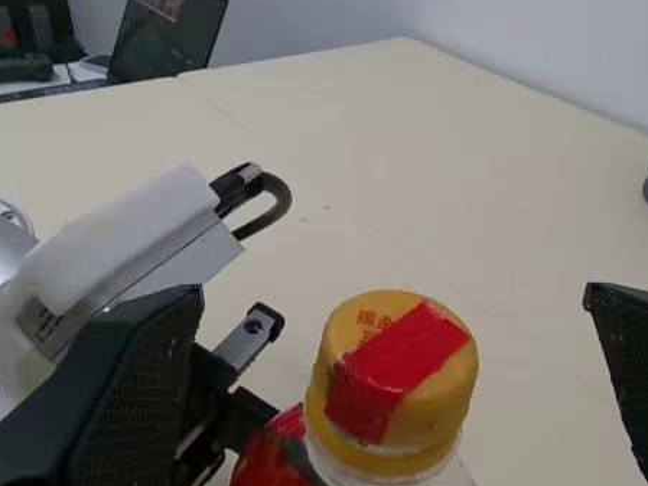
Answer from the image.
| depth at the red-labelled bottle located at (374, 472) | 10.5 centimetres |
| front-most of the surface at (176, 168), the surface at (130, 320) | the surface at (130, 320) |
| the surface at (218, 253) depth value | 13.3 centimetres |
| the surface at (386, 268) depth (from camera) | 40.1 centimetres |
| additional distance the surface at (375, 234) beyond the surface at (137, 460) | 36.0 centimetres |
